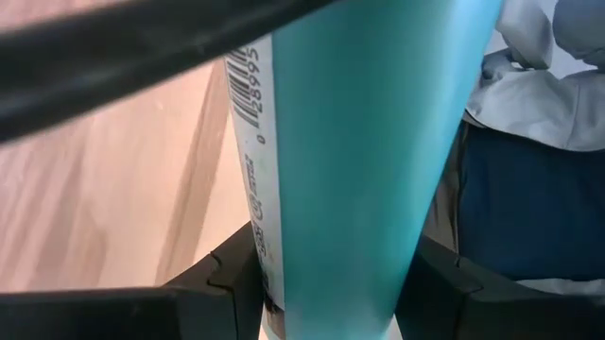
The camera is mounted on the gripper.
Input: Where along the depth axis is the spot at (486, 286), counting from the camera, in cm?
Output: roughly 6.1 cm
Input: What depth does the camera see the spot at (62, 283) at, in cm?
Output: roughly 13.1 cm
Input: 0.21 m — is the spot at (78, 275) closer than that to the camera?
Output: yes
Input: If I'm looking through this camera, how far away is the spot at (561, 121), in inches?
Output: roughly 20.3 in
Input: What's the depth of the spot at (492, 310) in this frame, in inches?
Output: roughly 2.1 in
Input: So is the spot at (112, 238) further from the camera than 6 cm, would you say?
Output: yes
